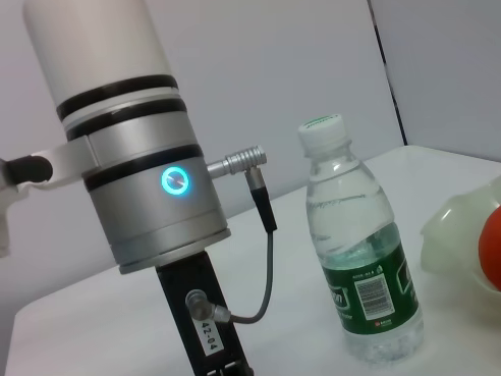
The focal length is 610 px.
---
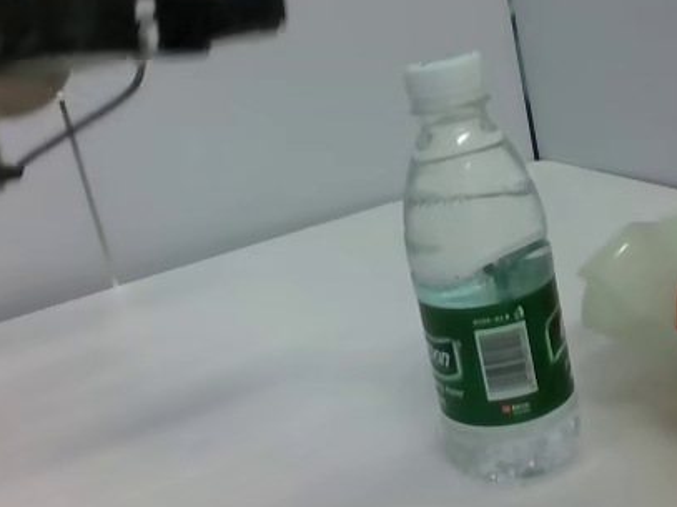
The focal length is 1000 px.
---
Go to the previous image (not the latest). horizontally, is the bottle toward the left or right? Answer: Right.
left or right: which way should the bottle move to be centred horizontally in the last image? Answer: Left.
